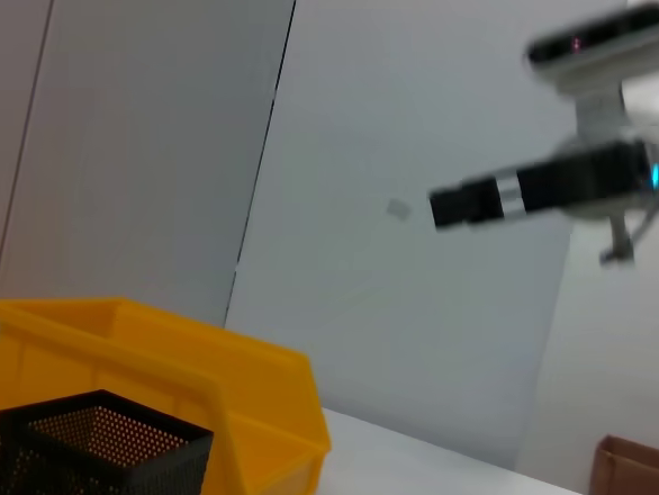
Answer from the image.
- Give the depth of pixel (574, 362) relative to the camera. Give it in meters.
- 2.917 m
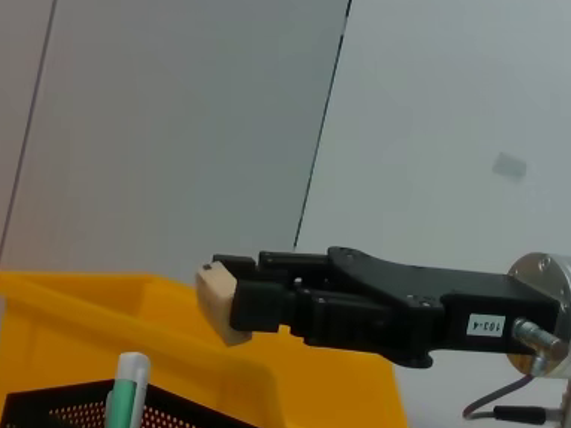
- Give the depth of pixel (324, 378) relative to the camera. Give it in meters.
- 0.549 m
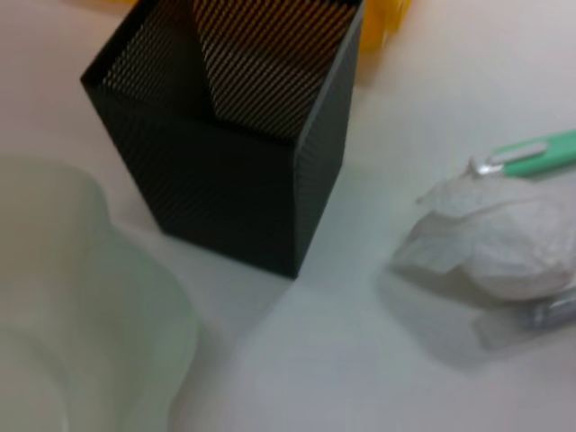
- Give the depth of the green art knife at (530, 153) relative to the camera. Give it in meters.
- 0.266 m
